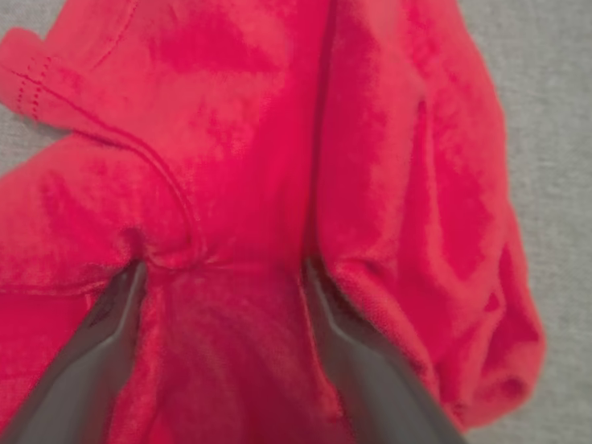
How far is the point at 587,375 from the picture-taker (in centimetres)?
11.2

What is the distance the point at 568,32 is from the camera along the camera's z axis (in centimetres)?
15.3

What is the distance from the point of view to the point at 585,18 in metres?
0.157

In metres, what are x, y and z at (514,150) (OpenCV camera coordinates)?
(0.065, -0.022, 0.132)

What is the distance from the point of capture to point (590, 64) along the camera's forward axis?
5.86 inches

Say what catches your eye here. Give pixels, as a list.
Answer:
- red garment (233, 94)

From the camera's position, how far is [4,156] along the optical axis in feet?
0.361

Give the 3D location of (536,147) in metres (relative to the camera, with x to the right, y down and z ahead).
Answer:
(0.072, -0.022, 0.133)

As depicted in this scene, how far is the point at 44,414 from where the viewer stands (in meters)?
0.056

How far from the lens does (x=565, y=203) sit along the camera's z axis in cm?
12.8

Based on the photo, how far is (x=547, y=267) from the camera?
12.0cm
